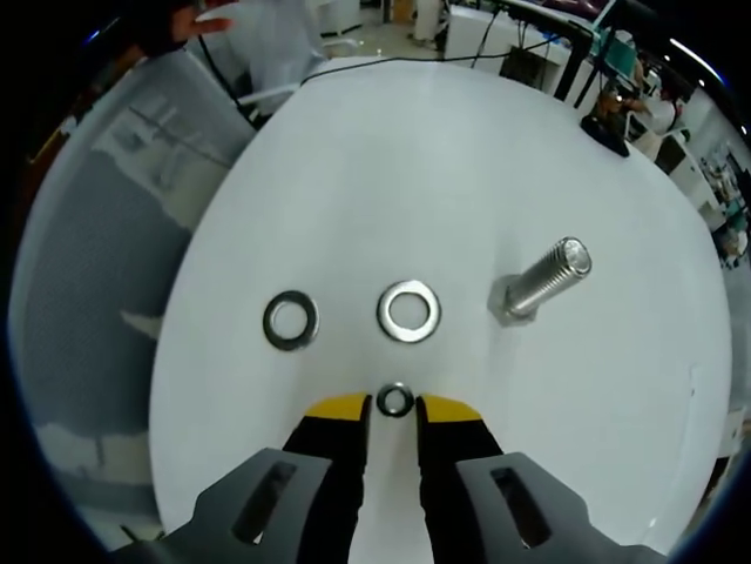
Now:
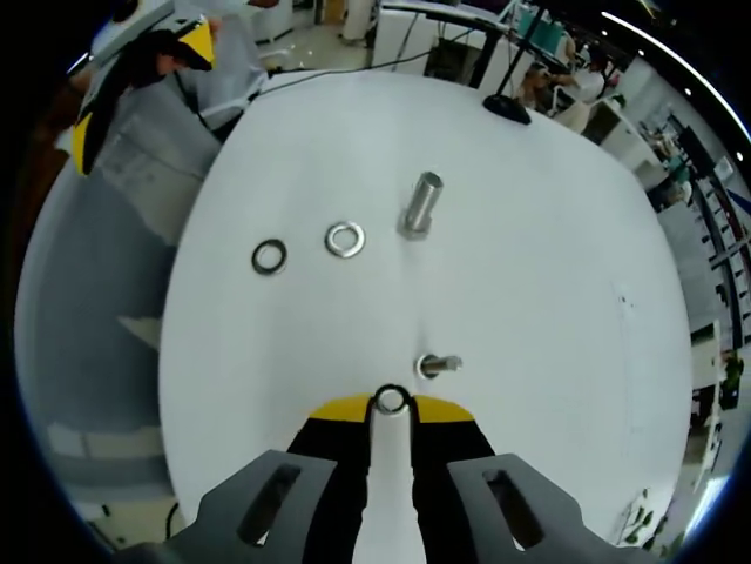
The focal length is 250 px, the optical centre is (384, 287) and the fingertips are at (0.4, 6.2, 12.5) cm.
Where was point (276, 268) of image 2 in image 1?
[297, 340]
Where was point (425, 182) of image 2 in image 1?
[559, 259]
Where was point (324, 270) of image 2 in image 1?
[371, 357]
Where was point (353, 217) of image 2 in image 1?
[425, 277]
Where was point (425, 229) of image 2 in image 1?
[530, 315]
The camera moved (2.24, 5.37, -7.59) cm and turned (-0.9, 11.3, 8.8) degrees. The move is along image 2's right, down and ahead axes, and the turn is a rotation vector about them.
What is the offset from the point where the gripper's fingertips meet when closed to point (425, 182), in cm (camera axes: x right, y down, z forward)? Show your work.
In image 1: (559, 259)
Lens distortion: too large to triangulate
Depth: about 16.6 cm
Right of the camera: about 2.9 cm
Down from the camera: about -7.5 cm
From the fingertips = (right, down, depth) - fingertips = (2.9, -7.5, 16.6) - (0.4, 6.2, 12.5) = (2.5, -13.7, 4.1) cm
Would closing now pinch that exact spot? no
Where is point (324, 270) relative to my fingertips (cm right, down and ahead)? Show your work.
In image 1: (371, 357)
Lens distortion: small
Corrected for the turn = (371, 357) rotated by (0.9, -11.3, -8.8) degrees = (332, 360)
Disparity in y = 360 - 270 = 90 px
Pixels from centre = 360 - 287 = 73 px
Depth = (focal length * move down - pixels from centre * move ahead) / disparity = (250 * 5.37 - 73 * (-7.59)) / 90 = (1342.5 - (-554.07)) / 90 = 1896.57 / 90 = 21.1 cm
Right of the camera = (x - centre x) * depth / focal length = (324 - 384) * 21.1 / 250 = -5.1 cm
Down from the camera = (y - centre y) * depth / focal length = (270 - 287) * 21.1 / 250 = -1.4 cm
From the fingertips = (right, down, depth) - fingertips = (-5.1, -1.4, 21.1) - (0.4, 6.2, 12.5) = (-5.5, -7.6, 8.6) cm
Would closing now pinch that exact spot? no
